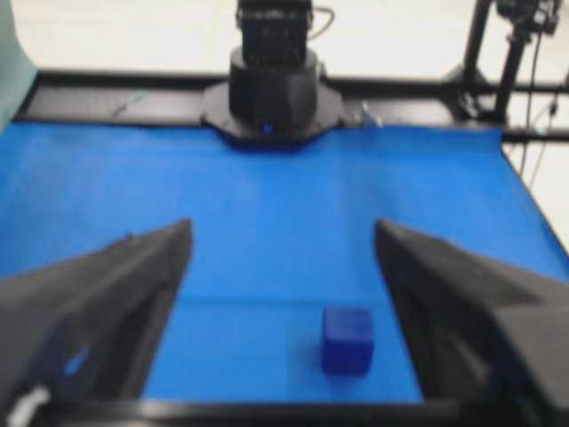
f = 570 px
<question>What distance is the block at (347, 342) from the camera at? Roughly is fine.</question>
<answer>0.44 m.</answer>
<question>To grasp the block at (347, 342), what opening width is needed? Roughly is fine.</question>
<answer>0.04 m.</answer>
